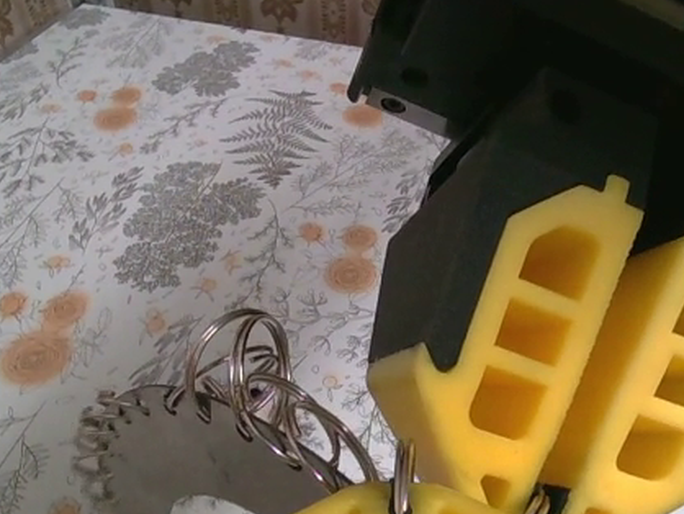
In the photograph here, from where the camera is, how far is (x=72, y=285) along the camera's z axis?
18.68 inches

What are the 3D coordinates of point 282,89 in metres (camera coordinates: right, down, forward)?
(-0.060, -0.172, 0.668)

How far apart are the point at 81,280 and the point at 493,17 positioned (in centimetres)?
44.0

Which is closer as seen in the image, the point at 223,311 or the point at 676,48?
the point at 676,48

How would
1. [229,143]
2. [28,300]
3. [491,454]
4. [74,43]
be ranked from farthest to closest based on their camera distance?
1. [74,43]
2. [229,143]
3. [28,300]
4. [491,454]

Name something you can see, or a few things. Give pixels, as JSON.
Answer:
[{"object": "keyring", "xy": [161, 460]}]

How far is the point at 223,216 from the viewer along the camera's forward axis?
52.7cm

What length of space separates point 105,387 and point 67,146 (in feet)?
0.908

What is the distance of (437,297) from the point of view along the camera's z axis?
9.4 cm

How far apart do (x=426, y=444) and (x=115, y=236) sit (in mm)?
456

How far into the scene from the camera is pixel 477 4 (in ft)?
0.317

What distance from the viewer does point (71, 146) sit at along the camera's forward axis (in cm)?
59.7

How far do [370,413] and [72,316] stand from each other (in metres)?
0.220

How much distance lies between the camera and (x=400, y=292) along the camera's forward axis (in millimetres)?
118

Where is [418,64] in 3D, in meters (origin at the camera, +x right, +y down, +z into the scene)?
(0.014, -0.034, 0.115)

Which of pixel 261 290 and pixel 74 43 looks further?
pixel 74 43

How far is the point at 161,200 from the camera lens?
0.543 metres

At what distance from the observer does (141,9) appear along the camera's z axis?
0.865 m
